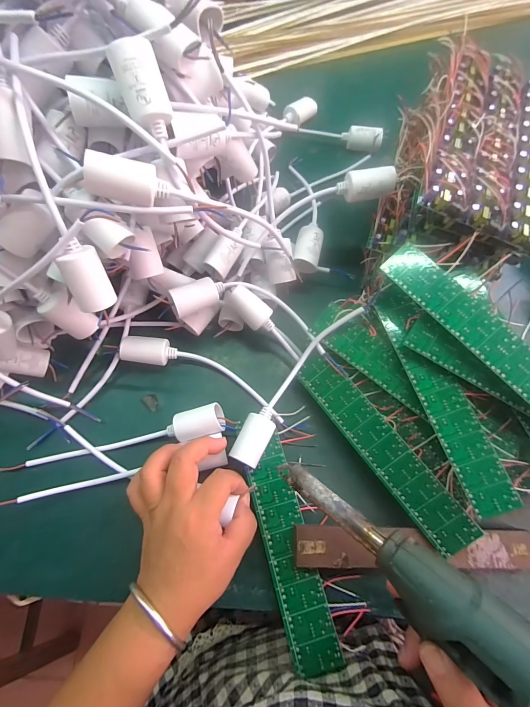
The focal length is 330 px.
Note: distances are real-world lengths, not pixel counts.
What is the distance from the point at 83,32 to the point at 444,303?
343mm

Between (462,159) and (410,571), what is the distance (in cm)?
31.3

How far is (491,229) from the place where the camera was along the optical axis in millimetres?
273

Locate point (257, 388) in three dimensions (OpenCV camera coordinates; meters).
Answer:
(-0.007, 0.037, 0.347)

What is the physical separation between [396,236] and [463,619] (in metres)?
0.294

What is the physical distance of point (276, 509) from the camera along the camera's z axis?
0.975 feet

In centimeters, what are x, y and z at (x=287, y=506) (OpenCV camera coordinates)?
(2.0, 13.7, 29.8)

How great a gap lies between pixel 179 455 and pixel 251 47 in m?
0.601

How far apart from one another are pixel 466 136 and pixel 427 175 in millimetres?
61

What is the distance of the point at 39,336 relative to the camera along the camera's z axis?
31.5cm

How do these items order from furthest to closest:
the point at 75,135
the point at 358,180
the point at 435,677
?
1. the point at 358,180
2. the point at 75,135
3. the point at 435,677

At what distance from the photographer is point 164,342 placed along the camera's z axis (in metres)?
0.336

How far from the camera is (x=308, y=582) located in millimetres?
279

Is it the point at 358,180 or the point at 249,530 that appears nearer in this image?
the point at 249,530

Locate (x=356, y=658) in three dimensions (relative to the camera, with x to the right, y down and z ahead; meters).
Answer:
(0.074, 0.244, 0.265)

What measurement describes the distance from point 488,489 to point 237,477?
201 millimetres

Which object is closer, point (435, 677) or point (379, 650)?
point (435, 677)

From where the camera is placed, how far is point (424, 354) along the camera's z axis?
28.3 cm

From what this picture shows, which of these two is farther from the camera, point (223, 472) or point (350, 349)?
point (350, 349)

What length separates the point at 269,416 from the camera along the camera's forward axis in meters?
0.308

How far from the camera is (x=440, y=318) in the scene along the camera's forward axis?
27.4 centimetres

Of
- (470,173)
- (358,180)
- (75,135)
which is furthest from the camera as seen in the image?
(358,180)

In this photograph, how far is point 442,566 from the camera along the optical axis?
20.1cm
